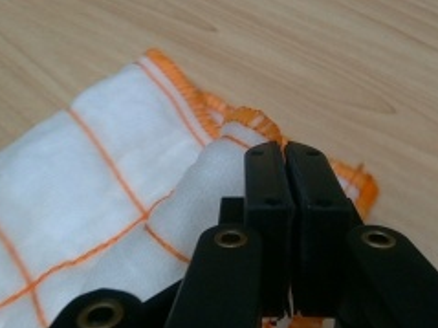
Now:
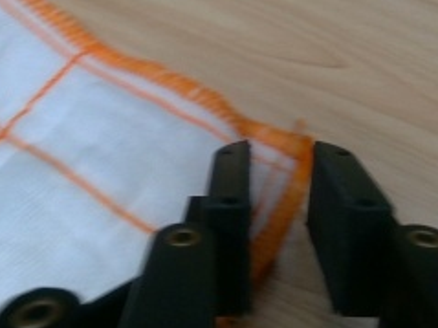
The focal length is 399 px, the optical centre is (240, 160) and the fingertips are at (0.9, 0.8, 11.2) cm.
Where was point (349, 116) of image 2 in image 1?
[399, 153]
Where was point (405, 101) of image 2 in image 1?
out of view
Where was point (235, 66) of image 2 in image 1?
[305, 107]
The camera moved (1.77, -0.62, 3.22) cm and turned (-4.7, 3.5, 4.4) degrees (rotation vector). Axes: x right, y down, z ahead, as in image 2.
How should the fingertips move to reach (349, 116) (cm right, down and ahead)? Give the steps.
In image 1: (399, 153)
Lens distortion: small, but the shift is too small to rely on once the turn is undone
Depth ≈ 13.5 cm
Right of the camera = (x - centre x) · depth / focal length = (349 - 240) · 13.5 / 399 = 3.7 cm
Down from the camera = (y - centre y) · depth / focal length = (116 - 160) · 13.5 / 399 = -1.5 cm
Offset = (right, down, depth) - fingertips = (3.7, -1.5, 13.5) - (0.9, 0.8, 11.2) = (2.8, -2.3, 2.3) cm
Is that point where the fingertips would close? no
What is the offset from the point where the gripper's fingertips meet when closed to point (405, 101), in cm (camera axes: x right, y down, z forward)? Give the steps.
In image 1: out of view, so can't triangulate
Depth ≈ 13.8 cm
Right of the camera = (x - centre x) · depth / focal length = (405 - 240) · 13.8 / 399 = 5.7 cm
Down from the camera = (y - centre y) · depth / focal length = (101 - 160) · 13.8 / 399 = -2.0 cm
Offset = (right, down, depth) - fingertips = (5.7, -2.0, 13.8) - (0.9, 0.8, 11.2) = (4.8, -2.8, 2.6) cm
Is that point where the fingertips would close? no
